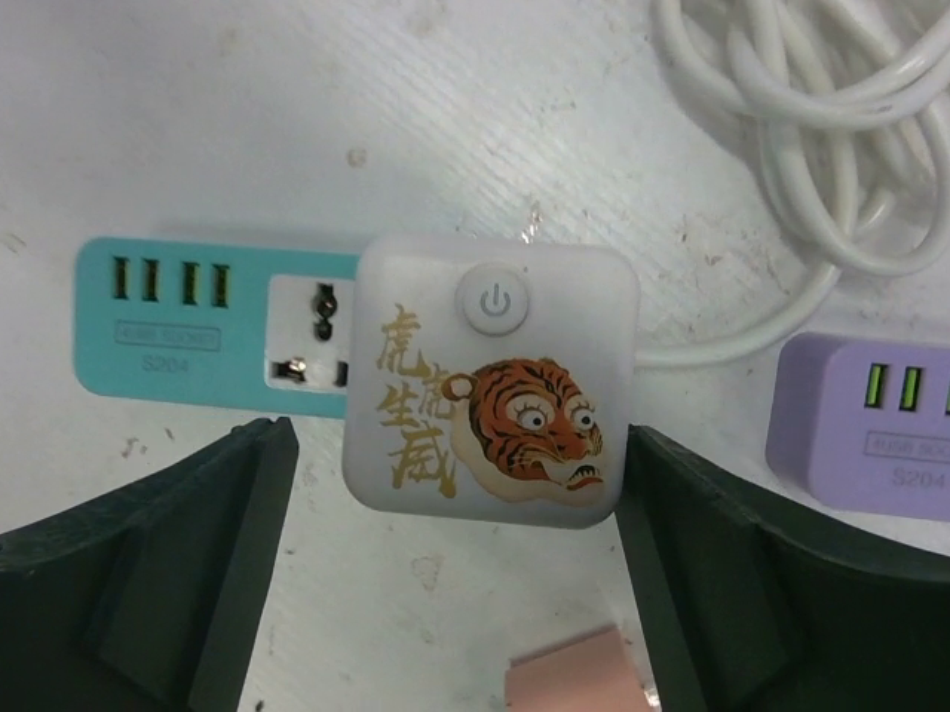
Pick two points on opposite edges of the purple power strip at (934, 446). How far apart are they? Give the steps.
True size ≈ 4.8 cm
Edge pixels: (927, 518), (945, 349)
Size in the image = √((945 − 927)² + (518 − 349)²) = 170 px
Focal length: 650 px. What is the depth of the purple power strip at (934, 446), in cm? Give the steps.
Distance = focal length × true size / size in the image = 650 × 4.8 / 170 = 18.4 cm
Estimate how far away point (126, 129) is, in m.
0.218
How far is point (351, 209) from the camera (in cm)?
21.5
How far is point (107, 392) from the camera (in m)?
0.195
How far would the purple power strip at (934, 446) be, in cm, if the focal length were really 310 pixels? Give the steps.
Distance = focal length × true size / size in the image = 310 × 4.8 / 170 = 8.8 cm
